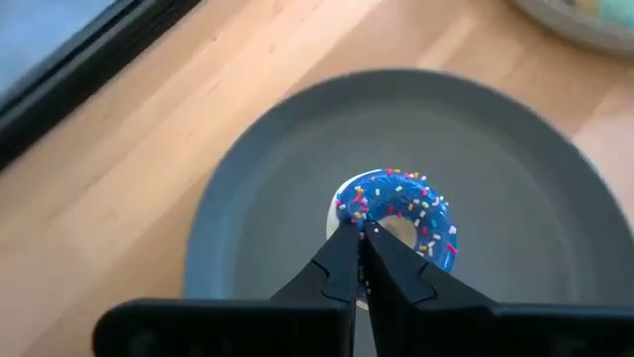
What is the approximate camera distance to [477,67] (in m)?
0.189

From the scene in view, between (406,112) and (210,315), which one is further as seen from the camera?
(406,112)

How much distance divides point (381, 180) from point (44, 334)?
18.0 centimetres

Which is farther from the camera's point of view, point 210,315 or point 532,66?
point 532,66

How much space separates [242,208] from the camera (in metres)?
0.162

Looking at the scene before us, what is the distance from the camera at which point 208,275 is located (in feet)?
0.485

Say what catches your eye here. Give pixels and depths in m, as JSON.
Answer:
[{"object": "empty grey plate", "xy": [257, 228], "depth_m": 0.161}]

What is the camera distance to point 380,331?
7.1 centimetres

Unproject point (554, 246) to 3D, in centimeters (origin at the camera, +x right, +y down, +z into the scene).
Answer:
(11.2, 3.1, 15.2)

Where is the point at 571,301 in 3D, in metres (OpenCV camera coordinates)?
(0.113, 0.054, 0.142)

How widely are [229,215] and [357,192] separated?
7.4cm

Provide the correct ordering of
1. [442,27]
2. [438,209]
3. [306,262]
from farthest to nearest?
[442,27], [306,262], [438,209]

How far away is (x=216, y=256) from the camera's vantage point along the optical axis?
5.98 inches

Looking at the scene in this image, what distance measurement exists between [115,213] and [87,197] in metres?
0.020

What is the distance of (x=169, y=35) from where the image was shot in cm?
20.9

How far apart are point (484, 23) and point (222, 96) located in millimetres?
169

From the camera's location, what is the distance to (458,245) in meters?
0.156

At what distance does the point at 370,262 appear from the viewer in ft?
0.260
